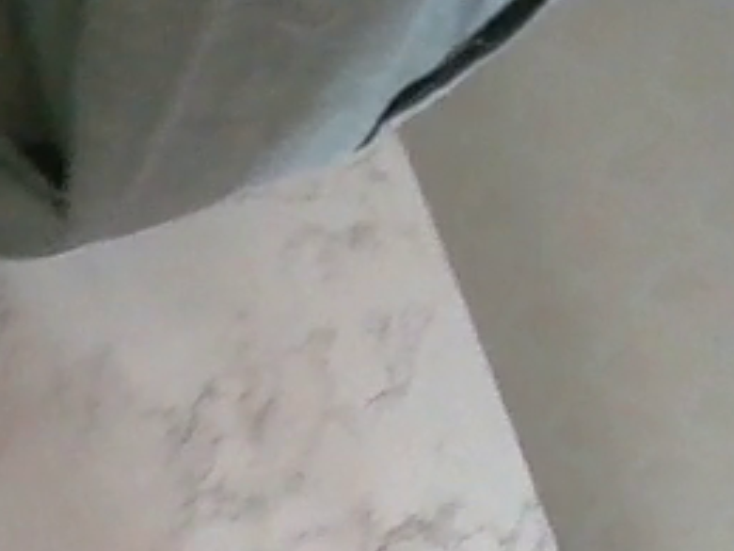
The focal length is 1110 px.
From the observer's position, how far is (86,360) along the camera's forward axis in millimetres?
335

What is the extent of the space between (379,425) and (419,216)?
117 millimetres

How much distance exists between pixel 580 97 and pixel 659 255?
8.7 cm

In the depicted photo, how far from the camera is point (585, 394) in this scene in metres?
0.625

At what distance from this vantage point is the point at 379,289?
0.495 m

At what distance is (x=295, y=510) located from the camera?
406 millimetres

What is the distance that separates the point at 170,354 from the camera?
369 millimetres

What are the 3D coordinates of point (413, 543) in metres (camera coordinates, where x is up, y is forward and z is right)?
(-0.113, 0.468, 0.019)

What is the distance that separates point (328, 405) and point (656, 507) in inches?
10.52

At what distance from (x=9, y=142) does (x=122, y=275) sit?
0.149 m

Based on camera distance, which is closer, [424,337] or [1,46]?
[1,46]

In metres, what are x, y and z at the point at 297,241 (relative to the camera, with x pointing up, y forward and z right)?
(0.013, 0.451, -0.029)

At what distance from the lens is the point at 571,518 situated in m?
0.653

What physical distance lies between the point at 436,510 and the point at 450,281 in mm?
118

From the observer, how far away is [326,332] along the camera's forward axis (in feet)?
1.484

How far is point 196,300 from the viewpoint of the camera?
388 mm

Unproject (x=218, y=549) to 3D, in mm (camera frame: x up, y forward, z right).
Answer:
(-92, 365, -50)

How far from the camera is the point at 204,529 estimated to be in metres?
0.362

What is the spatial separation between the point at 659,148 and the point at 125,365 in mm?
316
